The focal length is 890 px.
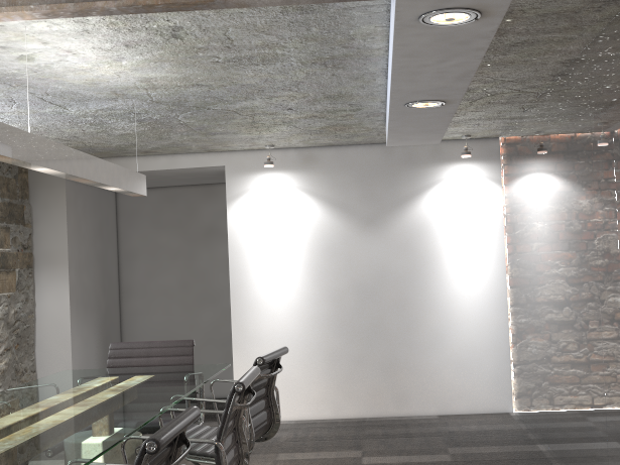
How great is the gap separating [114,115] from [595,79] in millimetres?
2804

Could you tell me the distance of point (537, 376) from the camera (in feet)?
18.7

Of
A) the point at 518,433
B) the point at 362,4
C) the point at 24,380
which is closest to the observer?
the point at 362,4

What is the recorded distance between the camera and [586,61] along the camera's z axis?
405 cm

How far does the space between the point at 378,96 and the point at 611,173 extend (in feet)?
5.52

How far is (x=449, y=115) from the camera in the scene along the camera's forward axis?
195 inches

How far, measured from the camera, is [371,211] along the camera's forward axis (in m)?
7.04

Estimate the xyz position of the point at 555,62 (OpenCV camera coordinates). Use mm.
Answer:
(1198, -829, 4320)

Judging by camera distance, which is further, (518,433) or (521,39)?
(518,433)

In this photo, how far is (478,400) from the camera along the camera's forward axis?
22.7ft

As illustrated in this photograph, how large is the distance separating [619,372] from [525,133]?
7.85 feet

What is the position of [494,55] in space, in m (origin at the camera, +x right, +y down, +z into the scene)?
(0.86, -0.82, 4.14)

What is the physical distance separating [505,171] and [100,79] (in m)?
3.48

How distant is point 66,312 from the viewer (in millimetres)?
7203

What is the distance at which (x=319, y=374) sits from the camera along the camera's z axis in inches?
277

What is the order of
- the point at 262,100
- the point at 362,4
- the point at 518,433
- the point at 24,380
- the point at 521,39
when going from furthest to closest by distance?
the point at 24,380, the point at 518,433, the point at 262,100, the point at 521,39, the point at 362,4

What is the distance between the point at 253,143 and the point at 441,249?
5.50 ft

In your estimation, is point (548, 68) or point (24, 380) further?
point (24, 380)

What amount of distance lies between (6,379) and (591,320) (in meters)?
4.32

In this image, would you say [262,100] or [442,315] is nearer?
[262,100]

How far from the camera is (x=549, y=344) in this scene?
17.2ft

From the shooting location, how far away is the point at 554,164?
4.86 m

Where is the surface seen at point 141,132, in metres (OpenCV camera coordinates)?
(-1.12, -0.67, 6.02)
